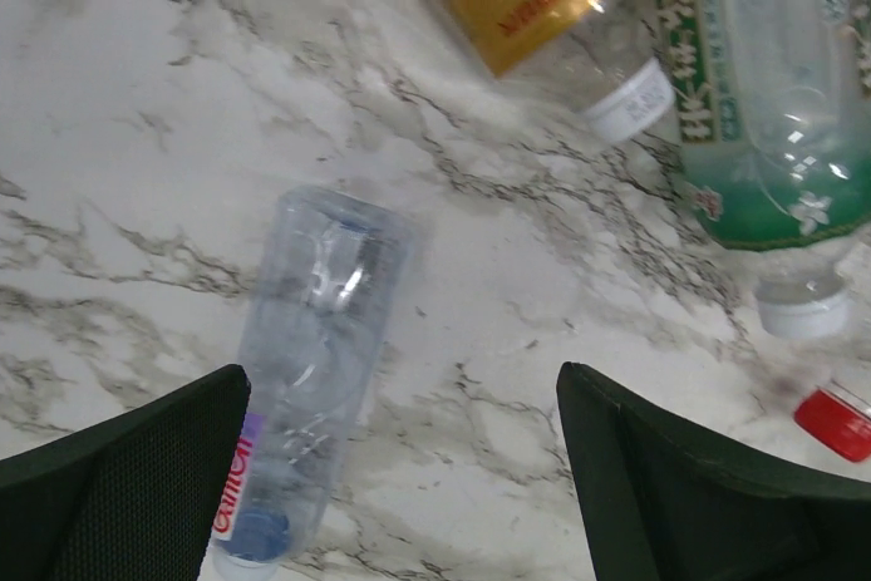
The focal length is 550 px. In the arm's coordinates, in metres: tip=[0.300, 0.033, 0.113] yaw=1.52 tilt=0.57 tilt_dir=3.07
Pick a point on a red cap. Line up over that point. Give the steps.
Red cap: at (854, 436)
Spot straight below the gripper: (406, 281)
Offset right in the image ≈ 0.190 m
Offset up in the image ≈ -0.056 m
Image right, in the arm's axes = (cos(yaw), sin(yaw)) = (cos(1.52), sin(1.52)) = (0.051, 0.999)
Image up, in the arm's axes = (-sin(yaw), cos(yaw)) = (-0.999, 0.051)
Move = offset right * image right + offset up * image up = 0.190 * (0.051, 0.999) + (-0.056) * (-0.999, 0.051) = (0.066, 0.187) m
Target = tip + move = (0.300, 0.033) + (0.066, 0.187) = (0.366, 0.220) m
Length of the move = sqrt(0.066^2 + 0.187^2) = 0.198 m
Lined up already (within 0.02 m)? 0.198 >= 0.02, so no
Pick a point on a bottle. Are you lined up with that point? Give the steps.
Bottle: at (776, 62)
Spot straight below the gripper: (406, 281)
Offset right in the image ≈ 0.116 m
Offset up in the image ≈ 0.086 m
Image right, in the arm's axes = (cos(yaw), sin(yaw)) = (cos(1.52), sin(1.52)) = (0.051, 0.999)
Image up, in the arm's axes = (-sin(yaw), cos(yaw)) = (-0.999, 0.051)
Move = offset right * image right + offset up * image up = 0.116 * (0.051, 0.999) + 0.086 * (-0.999, 0.051) = (-0.080, 0.120) m
Target = tip + move = (0.300, 0.033) + (-0.080, 0.120) = (0.220, 0.153) m
Length of the move = sqrt((-0.080)^2 + 0.120^2) = 0.144 m
Lined up (within 0.02 m)? 0.144 >= 0.02, so no
